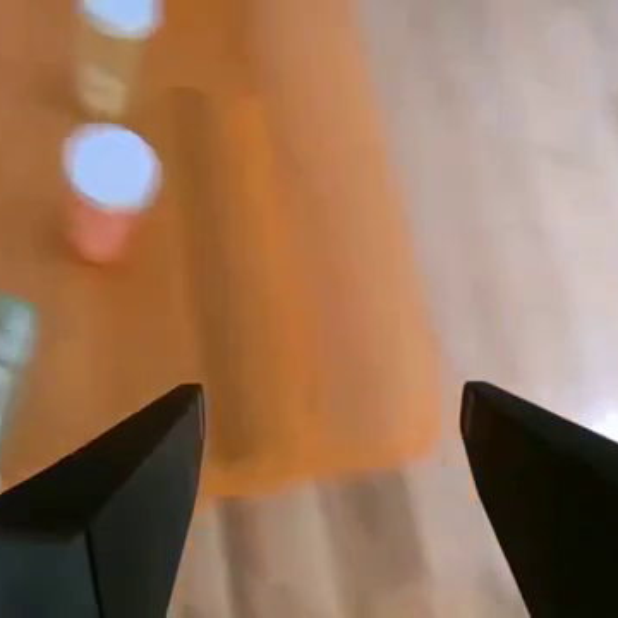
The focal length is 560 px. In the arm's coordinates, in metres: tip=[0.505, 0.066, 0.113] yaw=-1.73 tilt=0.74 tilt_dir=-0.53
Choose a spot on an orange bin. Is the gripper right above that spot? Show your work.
Orange bin: pixel (109, 172)
Going straight down, the gripper lands at: (229, 443)
Offset right in the picture ≈ -0.050 m
Offset up in the picture ≈ 0.066 m
Picture right, in the arm's axes = (cos(yaw), sin(yaw)) = (cos(-1.73), sin(-1.73)) = (-0.159, -0.987)
Picture up, in the arm's axes = (-sin(yaw), cos(yaw)) = (0.987, -0.159)
Move = offset right × picture right + offset up × picture up = -0.050 × (-0.159, -0.987) + 0.066 × (0.987, -0.159) = (0.073, 0.039) m
Target = tip + move = (0.505, 0.066) + (0.073, 0.039) = (0.578, 0.105) m
Length of the move = √(0.073² + 0.039²) = 0.083 m
Lined up (within 0.02 m)? 0.083 ≥ 0.02, so no
